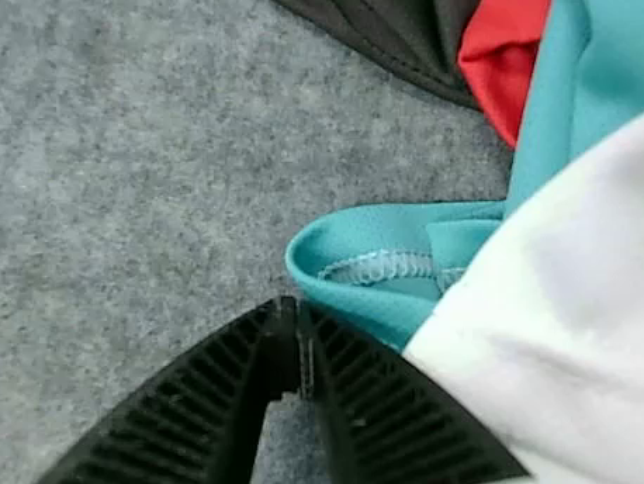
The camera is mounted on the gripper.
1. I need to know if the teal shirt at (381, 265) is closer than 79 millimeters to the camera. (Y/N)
N
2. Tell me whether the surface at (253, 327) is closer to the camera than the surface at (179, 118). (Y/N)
Y
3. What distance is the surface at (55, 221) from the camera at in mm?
147 millimeters
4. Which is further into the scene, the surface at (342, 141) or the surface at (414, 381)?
the surface at (342, 141)
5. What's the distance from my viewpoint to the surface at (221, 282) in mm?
142 millimeters
